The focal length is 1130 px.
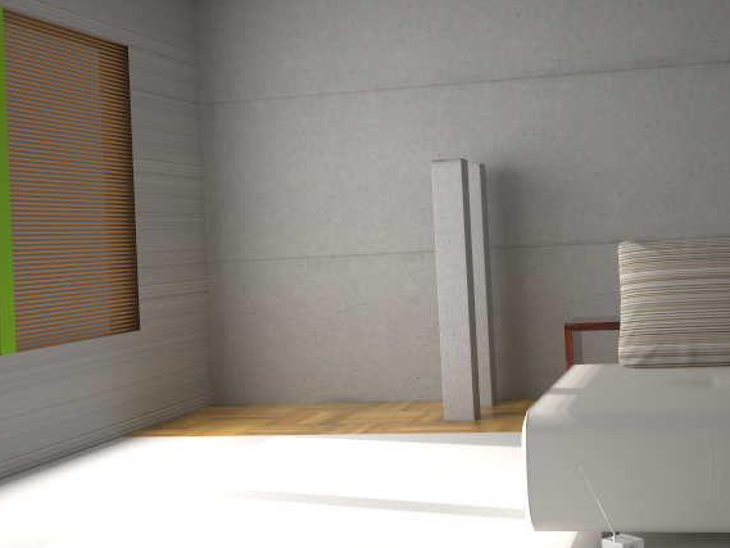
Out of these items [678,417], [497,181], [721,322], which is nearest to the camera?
[678,417]

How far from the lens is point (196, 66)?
8809mm

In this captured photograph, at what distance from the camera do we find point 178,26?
8.54 m

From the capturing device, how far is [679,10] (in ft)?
25.3

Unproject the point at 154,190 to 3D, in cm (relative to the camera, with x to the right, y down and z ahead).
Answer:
(-147, -59, 810)

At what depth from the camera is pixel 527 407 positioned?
305 inches

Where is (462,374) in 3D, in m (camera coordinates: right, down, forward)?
(0.63, 0.64, 7.33)

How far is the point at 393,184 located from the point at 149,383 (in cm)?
223

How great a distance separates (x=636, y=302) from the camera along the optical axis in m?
5.37

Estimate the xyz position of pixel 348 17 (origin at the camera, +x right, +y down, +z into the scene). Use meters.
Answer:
(-0.13, -1.93, 8.45)

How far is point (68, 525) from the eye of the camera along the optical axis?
519cm

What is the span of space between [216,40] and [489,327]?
3093mm

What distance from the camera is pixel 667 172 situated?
7802 millimetres

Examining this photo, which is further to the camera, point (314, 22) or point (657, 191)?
point (314, 22)

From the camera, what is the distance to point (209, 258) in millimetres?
8865

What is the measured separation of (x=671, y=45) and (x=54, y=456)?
4841 mm

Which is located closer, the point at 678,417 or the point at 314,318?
the point at 678,417

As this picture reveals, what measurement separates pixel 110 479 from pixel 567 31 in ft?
14.2

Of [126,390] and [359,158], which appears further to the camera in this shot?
[359,158]

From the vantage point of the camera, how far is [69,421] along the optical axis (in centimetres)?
702

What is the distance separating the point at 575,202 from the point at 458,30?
1530mm

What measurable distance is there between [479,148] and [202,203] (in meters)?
2.20

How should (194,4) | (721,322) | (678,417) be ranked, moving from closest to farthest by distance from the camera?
(678,417)
(721,322)
(194,4)
